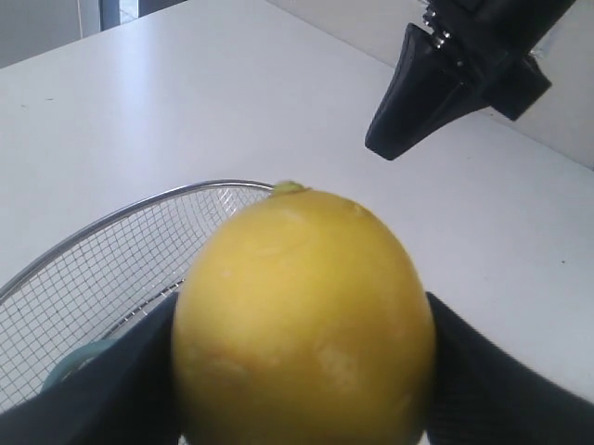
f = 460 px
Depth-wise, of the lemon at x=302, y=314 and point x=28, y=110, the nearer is the lemon at x=302, y=314.
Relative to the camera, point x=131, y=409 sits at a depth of 2.9 inches.
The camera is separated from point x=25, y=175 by 16.9 inches.
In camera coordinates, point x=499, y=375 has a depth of 3.1 inches.
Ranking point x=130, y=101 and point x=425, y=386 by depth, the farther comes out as point x=130, y=101.
